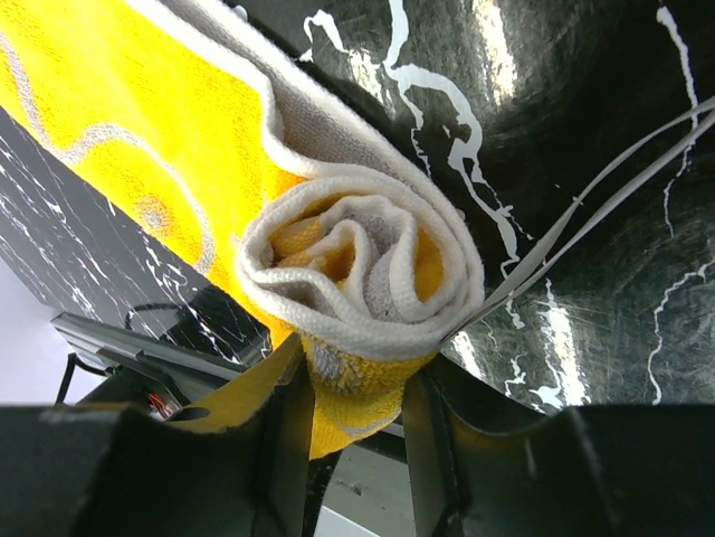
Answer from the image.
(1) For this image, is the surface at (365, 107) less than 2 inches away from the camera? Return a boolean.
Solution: False
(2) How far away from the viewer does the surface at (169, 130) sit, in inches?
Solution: Roughly 6.4 inches.
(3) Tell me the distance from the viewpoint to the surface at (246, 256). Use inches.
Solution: Somewhere near 4.5 inches.
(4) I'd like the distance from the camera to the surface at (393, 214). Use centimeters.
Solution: Depth: 11.4 centimeters.
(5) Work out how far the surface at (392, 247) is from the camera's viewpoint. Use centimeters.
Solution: The depth is 11.3 centimeters.
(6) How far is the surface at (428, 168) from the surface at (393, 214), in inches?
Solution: roughly 0.6 inches
